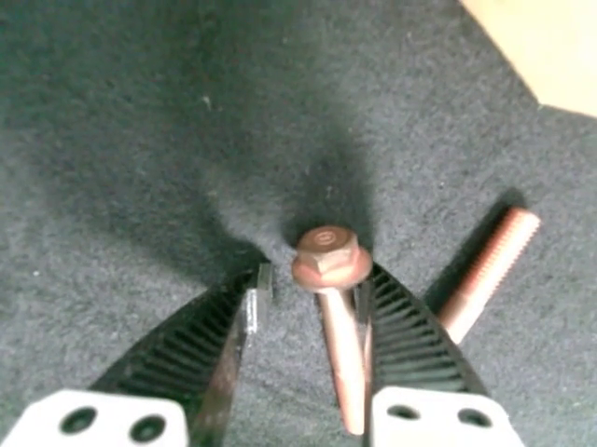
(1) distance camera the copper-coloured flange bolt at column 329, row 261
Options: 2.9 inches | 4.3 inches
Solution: 4.3 inches
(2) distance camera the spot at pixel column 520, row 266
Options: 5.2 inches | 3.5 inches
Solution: 5.2 inches
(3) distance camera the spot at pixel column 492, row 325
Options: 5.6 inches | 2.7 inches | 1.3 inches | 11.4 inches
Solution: 5.6 inches
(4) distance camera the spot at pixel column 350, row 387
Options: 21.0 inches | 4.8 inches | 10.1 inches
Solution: 4.8 inches
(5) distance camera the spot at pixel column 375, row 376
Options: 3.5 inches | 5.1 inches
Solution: 3.5 inches
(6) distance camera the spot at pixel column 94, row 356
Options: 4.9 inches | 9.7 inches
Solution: 4.9 inches
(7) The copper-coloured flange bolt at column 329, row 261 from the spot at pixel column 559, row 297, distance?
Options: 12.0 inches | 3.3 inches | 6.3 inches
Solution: 3.3 inches
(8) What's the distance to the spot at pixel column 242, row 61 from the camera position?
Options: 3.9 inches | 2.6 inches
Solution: 3.9 inches
